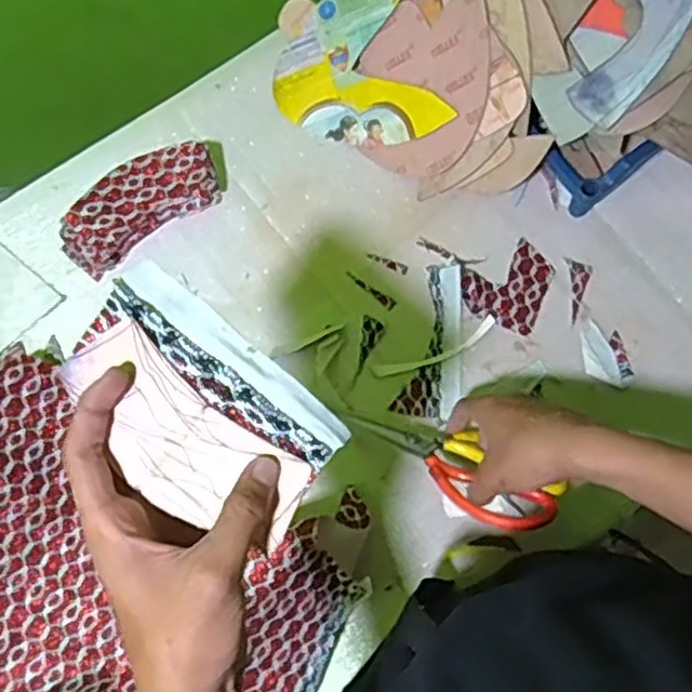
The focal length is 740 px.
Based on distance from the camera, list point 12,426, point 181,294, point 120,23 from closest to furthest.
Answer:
point 181,294 → point 12,426 → point 120,23

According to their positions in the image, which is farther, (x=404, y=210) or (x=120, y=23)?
(x=120, y=23)

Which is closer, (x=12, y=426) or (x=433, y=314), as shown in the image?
(x=12, y=426)

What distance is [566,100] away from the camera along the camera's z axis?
0.659m

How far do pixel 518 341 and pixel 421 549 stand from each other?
0.215 metres

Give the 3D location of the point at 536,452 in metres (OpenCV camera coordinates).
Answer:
(0.135, 0.075, 0.522)

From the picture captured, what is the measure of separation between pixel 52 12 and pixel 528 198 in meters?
0.752

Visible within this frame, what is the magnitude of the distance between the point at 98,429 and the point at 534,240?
0.504m

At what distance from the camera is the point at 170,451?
36.3 cm

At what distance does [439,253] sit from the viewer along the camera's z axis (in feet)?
2.373

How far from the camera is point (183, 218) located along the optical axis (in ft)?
2.379

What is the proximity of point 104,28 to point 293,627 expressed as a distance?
2.973 feet

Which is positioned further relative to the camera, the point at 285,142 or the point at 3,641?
the point at 285,142

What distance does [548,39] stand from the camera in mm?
658

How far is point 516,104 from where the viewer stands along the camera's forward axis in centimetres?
67.8

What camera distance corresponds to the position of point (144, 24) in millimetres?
1086

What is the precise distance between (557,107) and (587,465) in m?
0.339

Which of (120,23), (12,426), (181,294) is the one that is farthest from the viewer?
(120,23)

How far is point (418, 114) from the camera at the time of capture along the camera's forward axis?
2.335 feet

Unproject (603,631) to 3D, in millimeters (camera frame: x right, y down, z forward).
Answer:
(122, 135, 350)

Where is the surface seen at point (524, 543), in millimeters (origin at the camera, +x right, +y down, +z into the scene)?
(157, 173, 648)

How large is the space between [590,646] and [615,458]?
17.1 cm

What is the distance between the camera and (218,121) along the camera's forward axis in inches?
29.69
